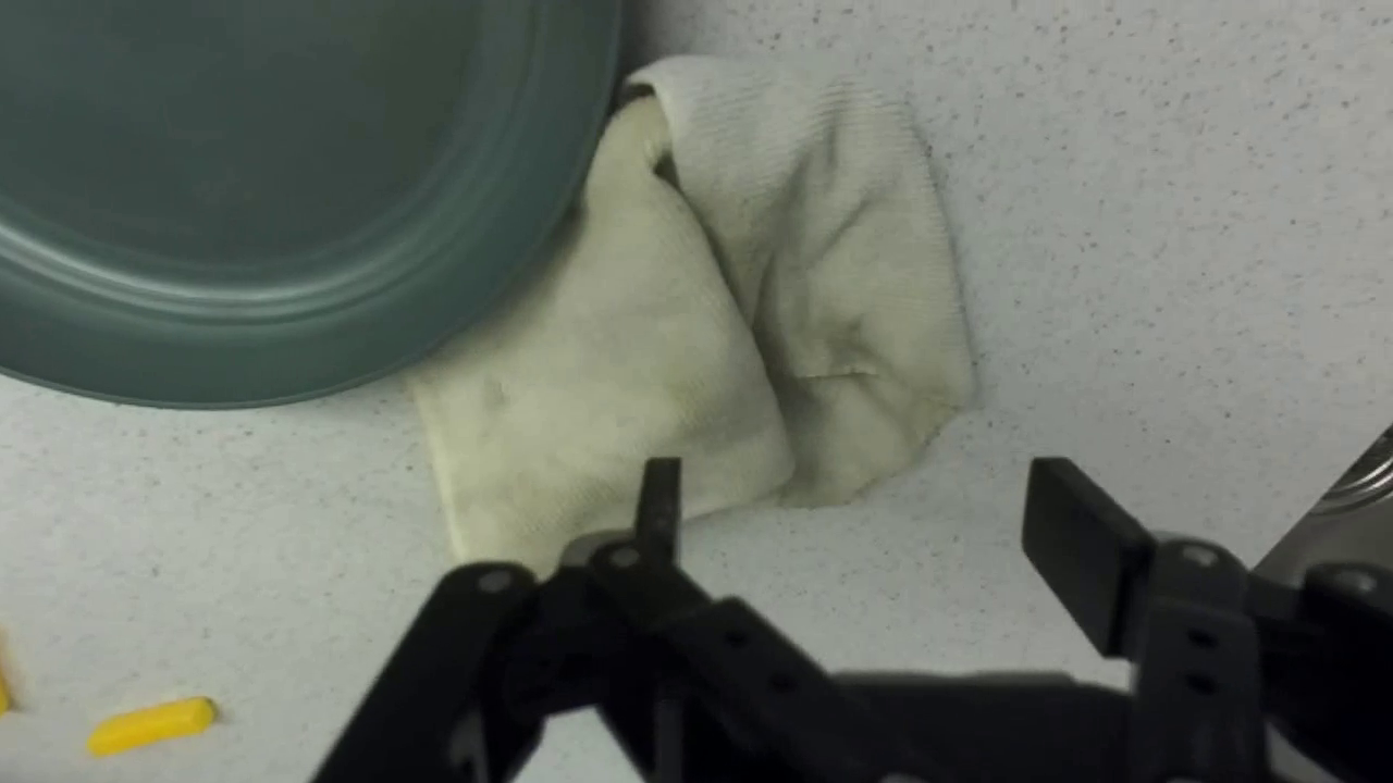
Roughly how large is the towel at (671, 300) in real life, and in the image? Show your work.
Real size ≈ 16.4 cm
Edges: (429, 358), (947, 235)
Apparent size = sqrt((947 - 429)^2 + (358 - 235)^2) = 532 px
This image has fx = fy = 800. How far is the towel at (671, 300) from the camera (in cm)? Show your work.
Distance = focal length * real size / apparent size = 800 * 16.4 / 532 = 24.7 cm
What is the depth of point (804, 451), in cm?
27.7
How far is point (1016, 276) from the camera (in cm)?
26.0
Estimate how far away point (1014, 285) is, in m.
0.262
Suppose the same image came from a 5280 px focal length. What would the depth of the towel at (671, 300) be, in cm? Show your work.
Distance = focal length * real size / apparent size = 5280 * 16.4 / 532 = 162.8 cm
